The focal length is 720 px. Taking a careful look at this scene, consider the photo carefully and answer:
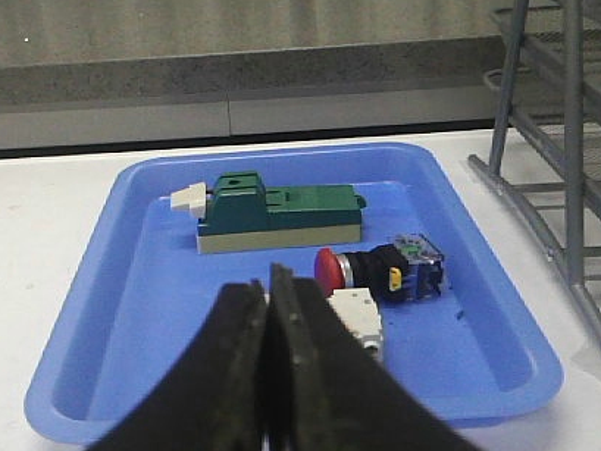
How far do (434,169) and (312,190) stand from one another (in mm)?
100

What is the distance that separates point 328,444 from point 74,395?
1.092 ft

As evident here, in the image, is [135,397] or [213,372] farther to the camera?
[135,397]

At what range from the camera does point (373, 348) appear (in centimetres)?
38.0

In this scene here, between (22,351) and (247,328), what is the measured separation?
0.376 metres

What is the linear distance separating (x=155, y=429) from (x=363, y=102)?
2.125 feet

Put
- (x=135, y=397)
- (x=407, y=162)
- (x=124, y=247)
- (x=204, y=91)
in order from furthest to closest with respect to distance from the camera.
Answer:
(x=204, y=91)
(x=407, y=162)
(x=124, y=247)
(x=135, y=397)

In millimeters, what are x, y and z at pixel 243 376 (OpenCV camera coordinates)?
(-7, 18, 88)

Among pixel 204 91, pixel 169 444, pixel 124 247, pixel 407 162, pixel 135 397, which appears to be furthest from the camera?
pixel 204 91

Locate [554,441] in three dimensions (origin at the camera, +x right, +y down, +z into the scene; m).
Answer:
(0.121, 0.102, 0.364)

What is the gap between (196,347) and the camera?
9.6cm

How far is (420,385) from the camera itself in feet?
1.300

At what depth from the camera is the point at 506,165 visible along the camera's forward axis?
0.631 meters

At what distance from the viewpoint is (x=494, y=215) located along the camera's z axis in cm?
56.4

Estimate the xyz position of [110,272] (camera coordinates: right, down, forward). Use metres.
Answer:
(-0.125, 0.031, 0.476)

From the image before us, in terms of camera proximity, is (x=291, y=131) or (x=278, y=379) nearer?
(x=278, y=379)

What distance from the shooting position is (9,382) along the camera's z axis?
1.355 feet

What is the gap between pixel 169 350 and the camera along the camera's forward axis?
429 mm

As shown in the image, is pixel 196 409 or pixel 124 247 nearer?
pixel 196 409

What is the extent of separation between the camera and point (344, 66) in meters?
0.679

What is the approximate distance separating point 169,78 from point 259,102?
0.090m

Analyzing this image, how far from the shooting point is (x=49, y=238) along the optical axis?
0.558 metres

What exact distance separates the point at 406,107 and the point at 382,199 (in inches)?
6.11
